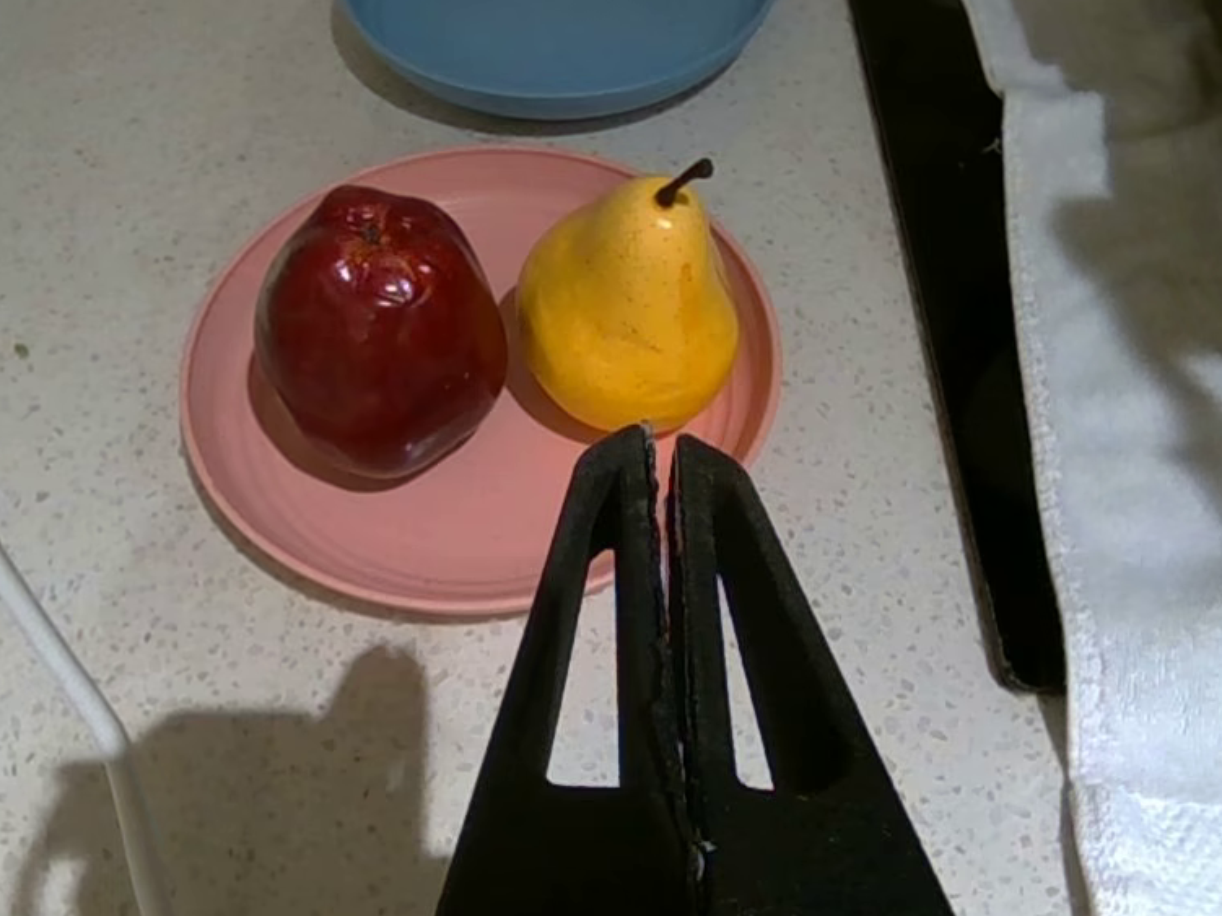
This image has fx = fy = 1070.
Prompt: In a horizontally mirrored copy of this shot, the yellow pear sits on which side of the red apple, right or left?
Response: left

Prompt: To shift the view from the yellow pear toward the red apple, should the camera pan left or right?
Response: left

